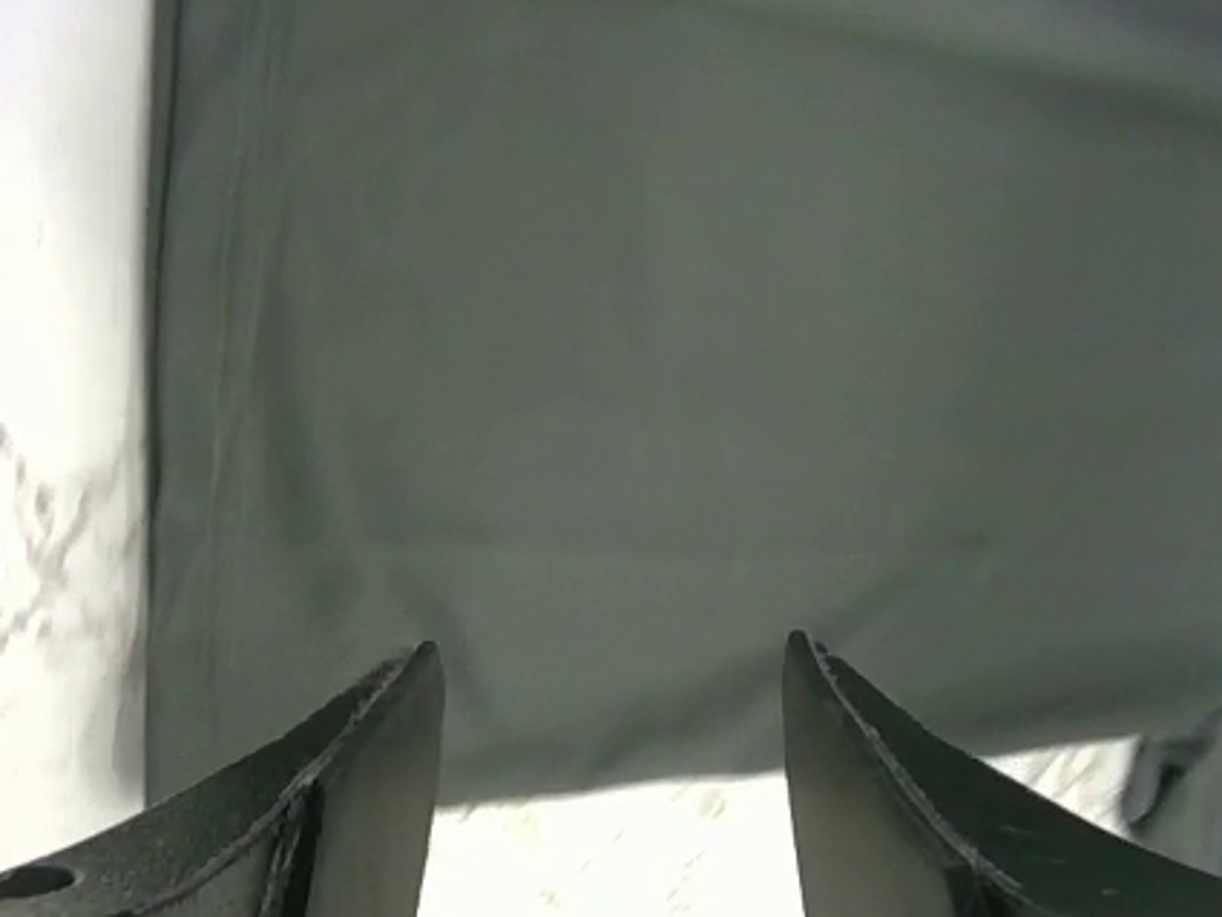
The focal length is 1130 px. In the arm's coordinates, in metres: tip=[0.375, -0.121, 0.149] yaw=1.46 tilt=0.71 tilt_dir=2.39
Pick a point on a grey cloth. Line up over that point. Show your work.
Grey cloth: pixel (705, 245)
Where the gripper would land: (348, 447)
Error right in the picture ≈ 0.094 m
Error up in the picture ≈ 0.042 m
Picture right, in the arm's axes = (cos(yaw), sin(yaw)) = (cos(1.46), sin(1.46)) = (0.111, 0.994)
Picture up, in the arm's axes = (-sin(yaw), cos(yaw)) = (-0.994, 0.111)
Move = error right * picture right + error up * picture up = 0.094 * (0.111, 0.994) + 0.042 * (-0.994, 0.111) = (-0.031, 0.098) m
New position = tip + move = (0.375, -0.121) + (-0.031, 0.098) = (0.344, -0.023) m
Distance to move = sqrt((-0.031)^2 + 0.098^2) = 0.103 m
Lined up already (within 0.02 m)? 0.103 >= 0.02, so no
